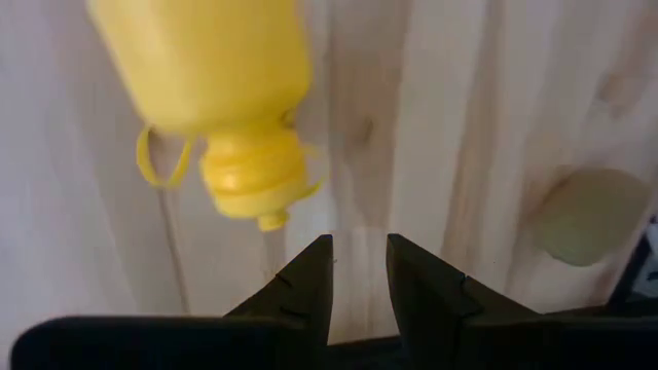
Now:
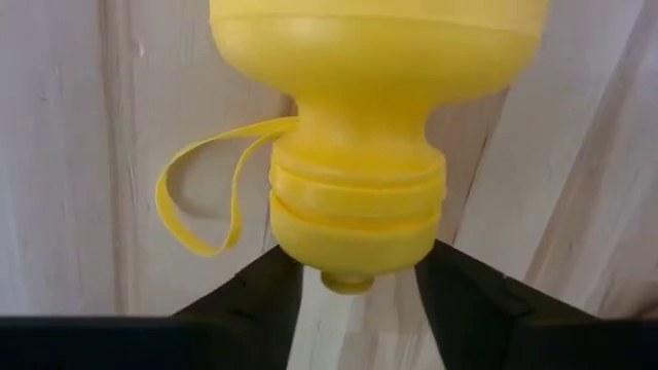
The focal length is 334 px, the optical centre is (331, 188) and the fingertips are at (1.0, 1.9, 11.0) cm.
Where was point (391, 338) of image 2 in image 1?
[360, 231]
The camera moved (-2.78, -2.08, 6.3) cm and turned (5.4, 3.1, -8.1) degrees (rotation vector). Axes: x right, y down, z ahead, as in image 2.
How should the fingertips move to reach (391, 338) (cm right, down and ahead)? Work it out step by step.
Match in image 1: (360, 231)
Lens distortion: small
Corrected for the turn = (360, 231) rotated by (-5.4, -3.1, 8.1) degrees = (334, 266)
Shift in y = 266 - 338 = -72 px
Pixels from centre = 266 - 188 = 78 px
Depth = (focal length · move down - pixels from centre · move ahead) / shift = (334 · (-2.08) - 78 · 6.3) / (-72) = (-694.72 - 491.4) / (-72) = -1186.12 / (-72) = 16.5 cm
Right of the camera = (x - centre x) · depth / focal length = (391 - 331) · 16.5 / 334 = 3.0 cm
Down from the camera = (y - centre y) · depth / focal length = (338 - 188) · 16.5 / 334 = 7.4 cm
Offset = (right, down, depth) - fingertips = (3.0, 7.4, 16.5) - (1.0, 1.9, 11.0) = (2.0, 5.5, 5.5) cm
Is that point where the fingertips would close? no
